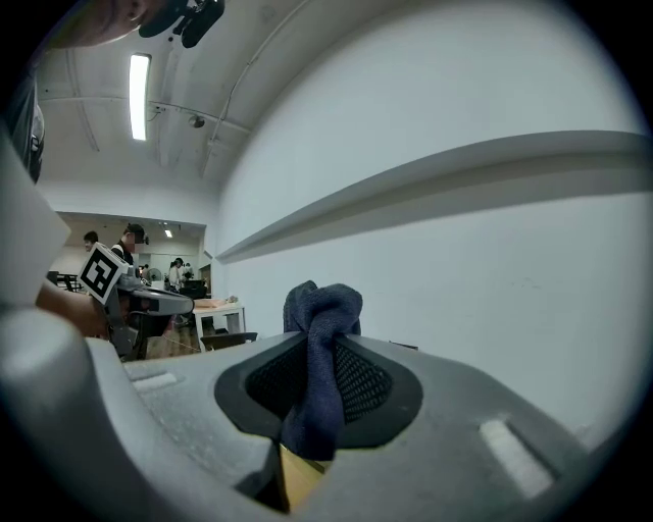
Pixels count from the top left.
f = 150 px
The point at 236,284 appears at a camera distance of 7 feet.
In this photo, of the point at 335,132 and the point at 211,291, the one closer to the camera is the point at 335,132.
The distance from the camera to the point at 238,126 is 5 feet.
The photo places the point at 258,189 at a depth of 4 feet.
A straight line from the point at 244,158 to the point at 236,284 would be 6 feet long.
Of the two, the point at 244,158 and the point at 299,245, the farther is the point at 244,158.
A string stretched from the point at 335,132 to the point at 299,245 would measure 2 feet.
